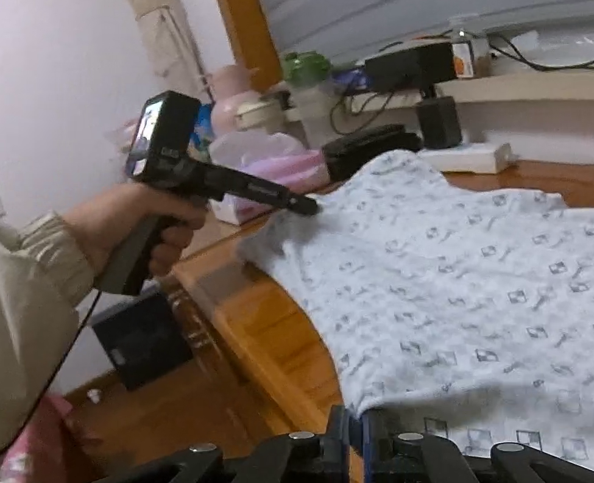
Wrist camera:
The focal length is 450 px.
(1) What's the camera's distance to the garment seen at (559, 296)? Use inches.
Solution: 8.6
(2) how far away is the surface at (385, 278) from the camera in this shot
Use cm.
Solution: 28.9
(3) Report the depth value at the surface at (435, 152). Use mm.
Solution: 563
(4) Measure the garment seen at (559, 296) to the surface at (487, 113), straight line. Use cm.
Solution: 40.4
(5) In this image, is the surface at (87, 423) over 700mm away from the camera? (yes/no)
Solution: yes
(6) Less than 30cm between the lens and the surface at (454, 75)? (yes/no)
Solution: no
